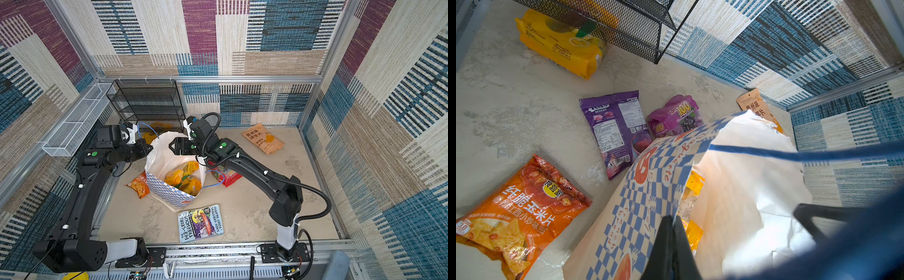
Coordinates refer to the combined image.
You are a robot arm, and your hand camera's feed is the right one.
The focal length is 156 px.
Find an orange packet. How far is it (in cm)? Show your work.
Location: (521, 213)
Edge pixels: (493, 193), (549, 244)
Size in pixels = √((549 − 493)² + (244 − 193)²) = 76 px
Actual size ≈ 11.4 cm
Depth = focal length × actual size ÷ size in pixels = 156 × 11.4 ÷ 76 = 23.4 cm
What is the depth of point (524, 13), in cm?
34.6
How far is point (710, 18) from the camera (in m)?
0.430
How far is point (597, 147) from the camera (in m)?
0.350
